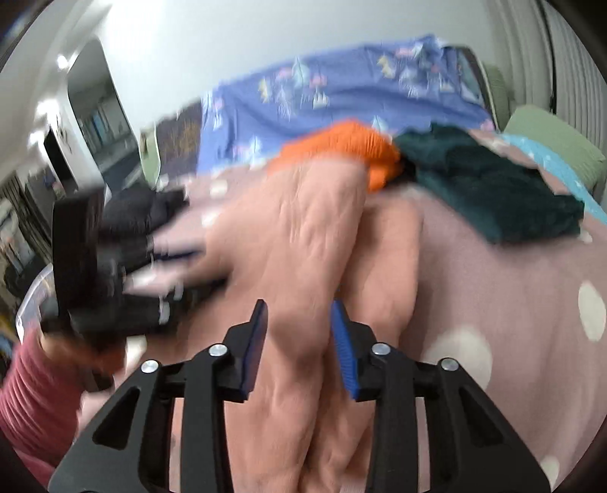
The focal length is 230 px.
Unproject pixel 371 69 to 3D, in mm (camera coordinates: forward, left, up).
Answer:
(790, -314, 806)

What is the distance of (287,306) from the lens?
0.466 ft

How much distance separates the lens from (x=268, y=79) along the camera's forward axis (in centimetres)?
94.5

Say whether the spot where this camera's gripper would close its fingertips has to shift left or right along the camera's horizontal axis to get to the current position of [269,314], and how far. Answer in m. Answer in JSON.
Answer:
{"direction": "left", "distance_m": 0.022}

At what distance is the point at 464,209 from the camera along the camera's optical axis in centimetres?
25.0

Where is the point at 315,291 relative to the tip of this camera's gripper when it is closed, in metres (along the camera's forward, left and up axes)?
(0.016, -0.007, 0.009)

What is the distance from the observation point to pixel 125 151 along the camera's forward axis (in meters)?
2.718

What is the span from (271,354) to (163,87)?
1.836 m

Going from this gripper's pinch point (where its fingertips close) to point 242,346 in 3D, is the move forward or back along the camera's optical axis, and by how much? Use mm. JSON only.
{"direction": "back", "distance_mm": 47}

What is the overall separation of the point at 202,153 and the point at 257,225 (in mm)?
1145

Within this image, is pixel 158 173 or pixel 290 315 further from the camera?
pixel 158 173

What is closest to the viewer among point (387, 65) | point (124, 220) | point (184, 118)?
point (124, 220)

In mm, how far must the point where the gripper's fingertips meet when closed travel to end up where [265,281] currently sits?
42

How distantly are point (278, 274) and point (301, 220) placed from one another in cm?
4.5

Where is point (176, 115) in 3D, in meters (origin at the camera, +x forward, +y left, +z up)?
(1.162, 0.802, 0.854)

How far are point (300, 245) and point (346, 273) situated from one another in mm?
42

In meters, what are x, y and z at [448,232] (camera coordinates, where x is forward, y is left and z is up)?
(0.246, -0.181, 0.019)

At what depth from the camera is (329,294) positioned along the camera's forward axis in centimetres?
14.7

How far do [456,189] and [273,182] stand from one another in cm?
26.0

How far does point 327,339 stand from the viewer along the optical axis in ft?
0.447

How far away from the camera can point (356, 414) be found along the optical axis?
0.369 ft

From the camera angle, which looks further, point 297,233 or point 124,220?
point 124,220

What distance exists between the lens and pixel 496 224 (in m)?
0.193

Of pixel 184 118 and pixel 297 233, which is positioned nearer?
pixel 297 233

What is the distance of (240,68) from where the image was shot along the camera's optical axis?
3.235ft

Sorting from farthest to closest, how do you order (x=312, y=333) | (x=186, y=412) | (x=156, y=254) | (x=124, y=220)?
(x=124, y=220), (x=156, y=254), (x=312, y=333), (x=186, y=412)
